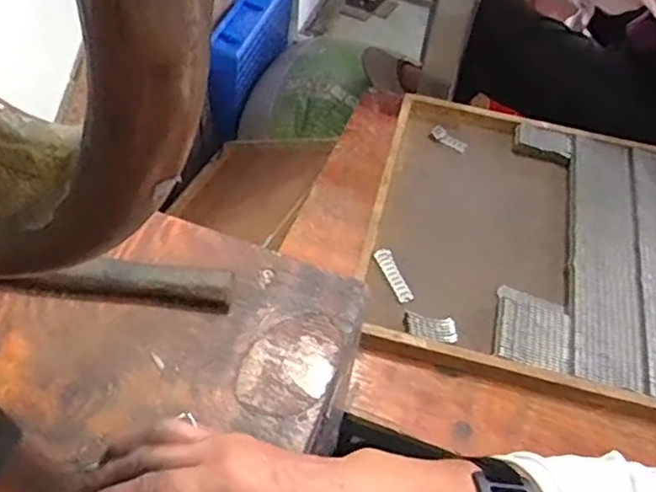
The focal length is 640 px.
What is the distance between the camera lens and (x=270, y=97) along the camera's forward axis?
1.30 metres

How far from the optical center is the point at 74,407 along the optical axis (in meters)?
0.39

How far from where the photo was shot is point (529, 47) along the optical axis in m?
0.98

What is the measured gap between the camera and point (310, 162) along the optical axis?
102.7 cm

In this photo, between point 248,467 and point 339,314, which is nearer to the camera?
point 248,467

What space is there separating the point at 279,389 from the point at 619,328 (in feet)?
1.50

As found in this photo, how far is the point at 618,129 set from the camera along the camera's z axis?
3.393 feet

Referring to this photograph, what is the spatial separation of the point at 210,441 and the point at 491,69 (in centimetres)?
87.7

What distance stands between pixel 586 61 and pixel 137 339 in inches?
32.55

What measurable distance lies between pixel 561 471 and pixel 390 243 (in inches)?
16.39

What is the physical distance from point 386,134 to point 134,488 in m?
0.68

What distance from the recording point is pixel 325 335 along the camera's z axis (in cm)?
42.9

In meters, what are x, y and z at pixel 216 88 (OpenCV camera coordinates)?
(-0.216, -0.306, 1.238)

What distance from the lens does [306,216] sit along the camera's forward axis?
800 mm

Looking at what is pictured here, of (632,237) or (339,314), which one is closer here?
(339,314)

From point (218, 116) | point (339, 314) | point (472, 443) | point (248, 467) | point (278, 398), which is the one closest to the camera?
point (248, 467)

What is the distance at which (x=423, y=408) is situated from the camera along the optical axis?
644 mm

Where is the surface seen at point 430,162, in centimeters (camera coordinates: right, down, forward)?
(13.9, -11.3, 86.0)

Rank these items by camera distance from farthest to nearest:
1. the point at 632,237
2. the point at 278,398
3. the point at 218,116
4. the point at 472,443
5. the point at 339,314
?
the point at 218,116
the point at 632,237
the point at 472,443
the point at 339,314
the point at 278,398

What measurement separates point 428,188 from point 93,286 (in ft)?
1.66

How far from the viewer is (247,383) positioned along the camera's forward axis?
1.321 ft

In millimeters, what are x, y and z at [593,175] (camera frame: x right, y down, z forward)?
(346, -92, 830)
